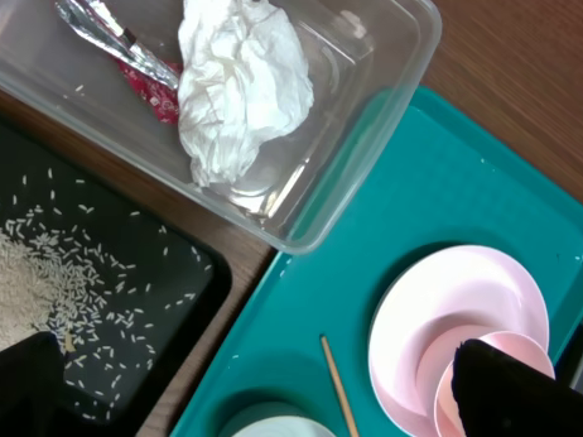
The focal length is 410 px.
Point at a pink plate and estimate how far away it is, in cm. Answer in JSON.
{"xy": [467, 287], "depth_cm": 38.6}
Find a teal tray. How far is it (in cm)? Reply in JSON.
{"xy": [451, 192], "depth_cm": 38.6}
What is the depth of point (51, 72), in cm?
30.9
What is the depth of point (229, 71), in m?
0.291
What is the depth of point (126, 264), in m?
0.331
